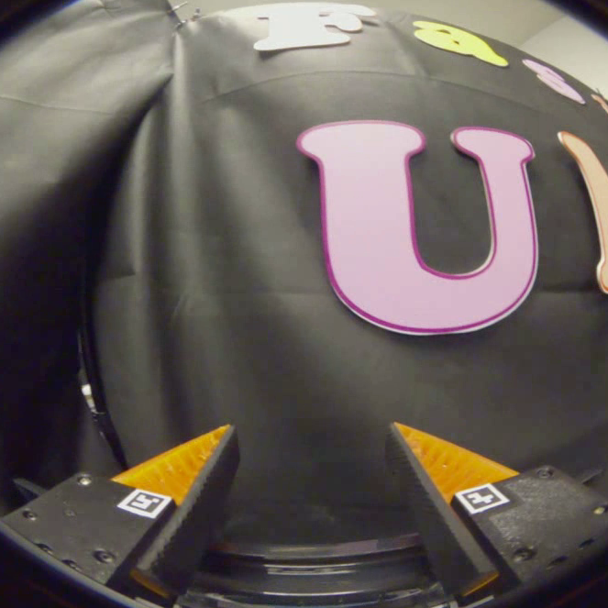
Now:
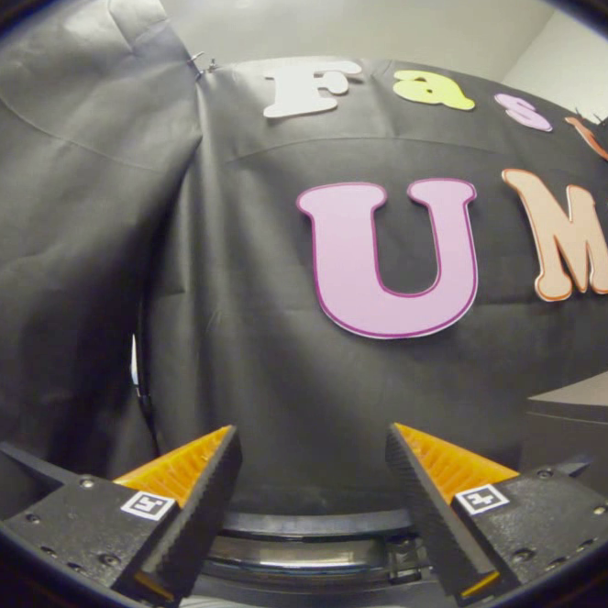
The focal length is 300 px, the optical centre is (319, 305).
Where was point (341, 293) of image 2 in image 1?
[361, 268]
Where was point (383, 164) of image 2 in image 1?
[415, 104]
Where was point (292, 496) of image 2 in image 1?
[294, 521]
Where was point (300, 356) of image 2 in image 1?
[302, 359]
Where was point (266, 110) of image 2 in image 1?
[258, 44]
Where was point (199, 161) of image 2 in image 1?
[166, 102]
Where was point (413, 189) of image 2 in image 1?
[458, 136]
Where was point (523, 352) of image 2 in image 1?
[573, 353]
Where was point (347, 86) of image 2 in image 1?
[360, 26]
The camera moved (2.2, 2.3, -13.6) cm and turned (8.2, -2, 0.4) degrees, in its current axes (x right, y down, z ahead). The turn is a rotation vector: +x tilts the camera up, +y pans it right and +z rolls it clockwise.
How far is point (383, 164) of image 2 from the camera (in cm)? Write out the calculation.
Same point in image 1: (415, 104)
Lens distortion: too large to triangulate
Estimated depth ≈ 46.0 cm
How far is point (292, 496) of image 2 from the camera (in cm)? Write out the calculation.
Same point in image 1: (294, 521)
Lens distortion: too large to triangulate
Estimated depth ≈ 38.6 cm
